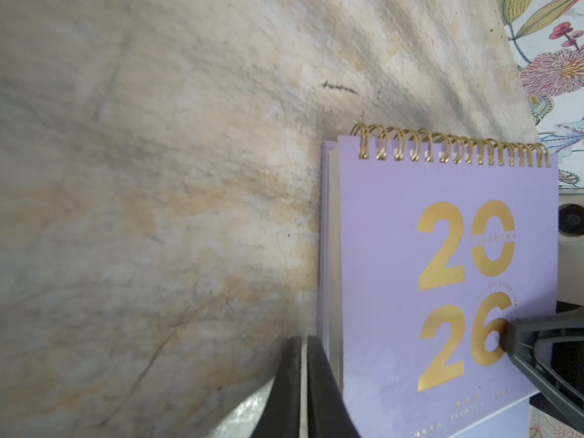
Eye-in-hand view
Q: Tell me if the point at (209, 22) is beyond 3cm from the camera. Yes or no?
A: yes
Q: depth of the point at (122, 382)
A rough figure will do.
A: roughly 7cm
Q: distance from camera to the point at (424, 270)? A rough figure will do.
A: roughly 10cm
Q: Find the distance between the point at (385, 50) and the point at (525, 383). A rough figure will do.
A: roughly 20cm
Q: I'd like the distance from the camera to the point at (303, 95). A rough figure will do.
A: roughly 9cm
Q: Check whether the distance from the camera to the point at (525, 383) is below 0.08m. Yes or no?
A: no
